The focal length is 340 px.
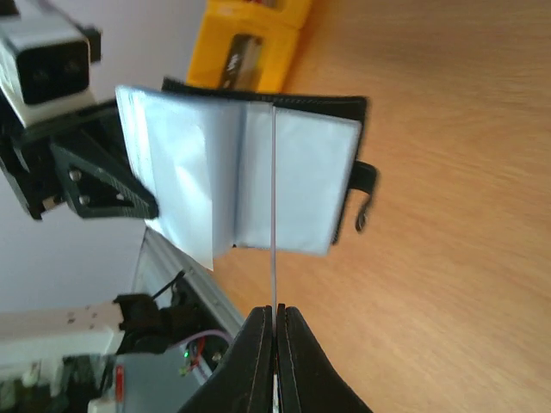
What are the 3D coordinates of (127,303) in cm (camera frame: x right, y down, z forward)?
(-22.2, 15.2, 51.5)

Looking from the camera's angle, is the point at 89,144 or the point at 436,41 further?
the point at 436,41

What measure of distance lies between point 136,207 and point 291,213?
0.318 feet

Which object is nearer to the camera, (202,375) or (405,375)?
(405,375)

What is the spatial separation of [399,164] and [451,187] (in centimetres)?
5.7

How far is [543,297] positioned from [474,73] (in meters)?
0.19

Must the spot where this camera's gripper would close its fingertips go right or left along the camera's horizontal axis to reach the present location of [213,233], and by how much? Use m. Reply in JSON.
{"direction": "left", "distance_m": 0.034}

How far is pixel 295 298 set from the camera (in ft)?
1.45

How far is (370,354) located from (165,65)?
0.65m

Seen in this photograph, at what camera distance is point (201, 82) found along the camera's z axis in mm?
561

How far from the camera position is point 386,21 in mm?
370

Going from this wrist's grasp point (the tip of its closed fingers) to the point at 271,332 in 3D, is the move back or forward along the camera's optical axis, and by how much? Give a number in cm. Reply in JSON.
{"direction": "back", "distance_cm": 1.8}

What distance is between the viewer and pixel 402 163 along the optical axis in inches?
13.54

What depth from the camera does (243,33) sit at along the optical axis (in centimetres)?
53.5

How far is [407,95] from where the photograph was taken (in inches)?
13.61

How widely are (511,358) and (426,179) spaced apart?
0.532ft

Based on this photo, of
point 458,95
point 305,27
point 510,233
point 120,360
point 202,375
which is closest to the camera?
point 510,233

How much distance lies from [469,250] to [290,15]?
0.35m

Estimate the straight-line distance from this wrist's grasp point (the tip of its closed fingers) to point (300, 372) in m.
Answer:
0.04

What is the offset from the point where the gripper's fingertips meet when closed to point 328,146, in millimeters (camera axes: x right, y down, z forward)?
(27, -62, 73)

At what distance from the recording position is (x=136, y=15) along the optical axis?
2.068 feet

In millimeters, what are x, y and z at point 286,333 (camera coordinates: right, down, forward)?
(3, 28, 74)

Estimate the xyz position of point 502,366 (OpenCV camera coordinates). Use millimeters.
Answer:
(182, 129, 266)

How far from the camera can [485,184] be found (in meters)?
0.29

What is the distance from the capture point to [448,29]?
1.047ft

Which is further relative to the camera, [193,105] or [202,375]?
[202,375]

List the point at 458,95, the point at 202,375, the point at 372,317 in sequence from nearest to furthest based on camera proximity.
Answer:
the point at 458,95 < the point at 372,317 < the point at 202,375
